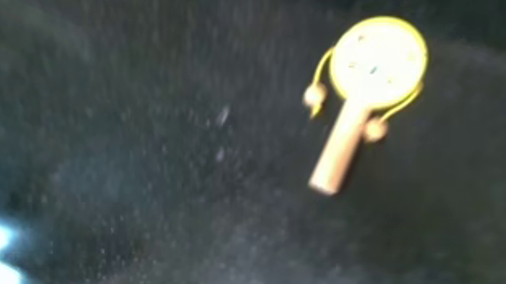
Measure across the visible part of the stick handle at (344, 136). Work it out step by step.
Real size: about 5.1 cm
Opposite edges: (321, 191), (359, 104)
Size in the image = sqrt((359 - 321)^2 + (191 - 104)^2) = 95 px
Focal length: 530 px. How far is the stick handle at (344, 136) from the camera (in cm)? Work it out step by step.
Depth = focal length * real size / size in the image = 530 * 5.1 / 95 = 28.5 cm
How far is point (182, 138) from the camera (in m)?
0.33
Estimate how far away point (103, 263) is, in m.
0.33
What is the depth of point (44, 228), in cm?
34.6
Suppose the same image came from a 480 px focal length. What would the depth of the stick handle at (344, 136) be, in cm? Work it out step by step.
Depth = focal length * real size / size in the image = 480 * 5.1 / 95 = 25.8 cm
